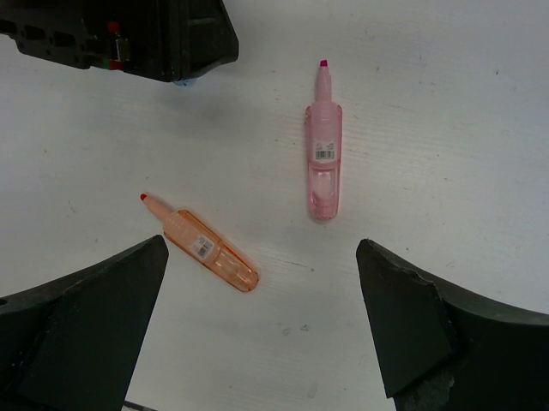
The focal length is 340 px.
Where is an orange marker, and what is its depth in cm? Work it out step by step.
Pixel: (185, 231)
Edge pixels: (141, 195), (256, 286)
Apparent span = √((256 − 141)² + (286 − 195)²) = 147 px
Actual span ≈ 11.8 cm
Depth = focal length × actual span ÷ apparent span = 340 × 11.8 ÷ 147 = 27.3 cm
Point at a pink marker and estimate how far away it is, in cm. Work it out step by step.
Pixel: (324, 115)
Edge pixels: (323, 60), (323, 219)
Apparent span = 219 − 60 = 159 px
Actual span ≈ 11.7 cm
Depth = focal length × actual span ÷ apparent span = 340 × 11.7 ÷ 159 = 25.0 cm
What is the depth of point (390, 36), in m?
0.24
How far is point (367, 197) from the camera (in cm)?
25.3
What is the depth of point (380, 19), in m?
0.24
